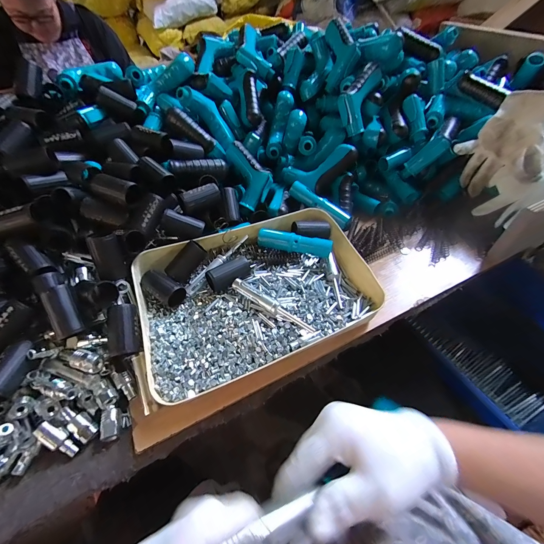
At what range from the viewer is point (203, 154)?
0.486 meters

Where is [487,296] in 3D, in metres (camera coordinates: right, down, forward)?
(0.622, 0.070, 0.783)

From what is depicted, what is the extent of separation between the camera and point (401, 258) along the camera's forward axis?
1.549 ft

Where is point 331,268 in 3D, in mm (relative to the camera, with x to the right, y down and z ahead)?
(95, -5, 430)

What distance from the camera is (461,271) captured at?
0.451 m

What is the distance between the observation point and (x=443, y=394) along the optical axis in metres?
0.608

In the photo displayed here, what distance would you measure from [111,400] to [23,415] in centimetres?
9.9

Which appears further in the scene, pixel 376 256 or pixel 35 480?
pixel 376 256

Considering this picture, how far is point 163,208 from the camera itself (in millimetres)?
406

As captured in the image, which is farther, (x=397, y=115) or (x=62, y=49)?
(x=62, y=49)

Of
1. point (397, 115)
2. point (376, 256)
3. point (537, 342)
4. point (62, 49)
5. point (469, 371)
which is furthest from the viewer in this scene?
point (62, 49)

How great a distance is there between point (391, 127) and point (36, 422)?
28.04 inches

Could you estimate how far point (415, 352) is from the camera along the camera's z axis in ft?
2.074

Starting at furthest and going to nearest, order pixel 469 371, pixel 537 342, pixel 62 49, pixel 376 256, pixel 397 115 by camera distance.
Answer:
pixel 62 49
pixel 537 342
pixel 469 371
pixel 397 115
pixel 376 256

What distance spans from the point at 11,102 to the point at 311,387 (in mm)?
954

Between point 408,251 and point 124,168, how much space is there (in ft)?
1.580

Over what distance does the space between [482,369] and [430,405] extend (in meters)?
0.140

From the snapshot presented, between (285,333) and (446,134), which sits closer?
(285,333)

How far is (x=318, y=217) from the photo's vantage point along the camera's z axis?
475mm

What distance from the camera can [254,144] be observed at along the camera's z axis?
1.782 feet

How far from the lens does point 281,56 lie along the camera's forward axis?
1.920 feet

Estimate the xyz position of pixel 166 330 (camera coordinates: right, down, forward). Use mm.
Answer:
(-143, 79, 364)

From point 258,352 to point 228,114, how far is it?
471 mm
